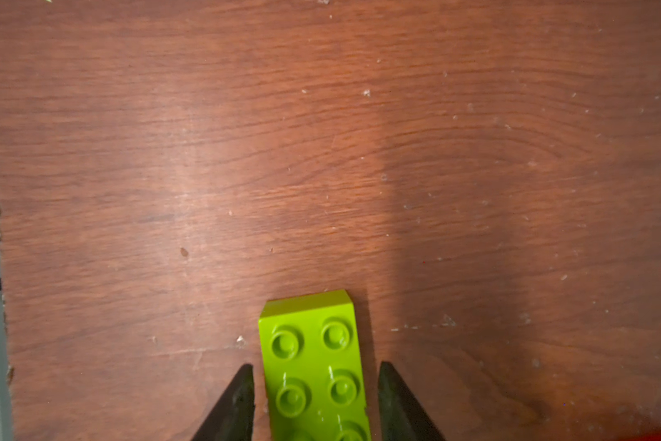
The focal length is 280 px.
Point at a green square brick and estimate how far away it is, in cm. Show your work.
Pixel: (308, 326)
Edges: (267, 394), (363, 382)
Size in pixels = √((363 - 267)² + (394 - 382)²) = 97 px
Actual size ≈ 3.1 cm
Distance = focal length × actual size / size in pixels = 280 × 3.1 / 97 = 8.9 cm
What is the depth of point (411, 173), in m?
0.11
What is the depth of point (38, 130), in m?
0.10
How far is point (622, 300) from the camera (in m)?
0.11
